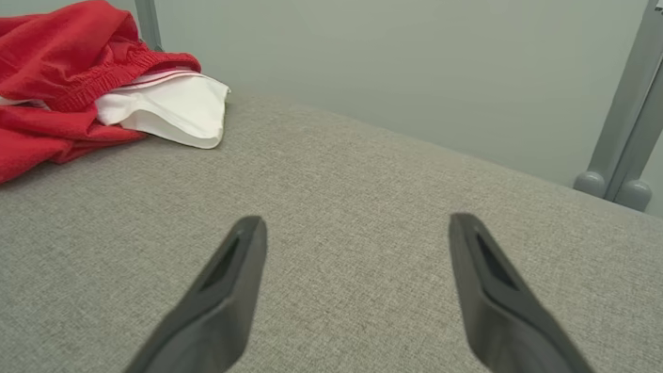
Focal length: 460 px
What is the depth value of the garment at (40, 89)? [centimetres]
35.3 cm

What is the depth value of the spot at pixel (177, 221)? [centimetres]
30.6 cm

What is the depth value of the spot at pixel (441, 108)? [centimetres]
73.2 cm

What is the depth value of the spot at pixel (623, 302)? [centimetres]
25.7 cm

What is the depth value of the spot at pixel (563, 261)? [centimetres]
28.5 cm

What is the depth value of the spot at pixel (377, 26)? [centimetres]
73.6 cm

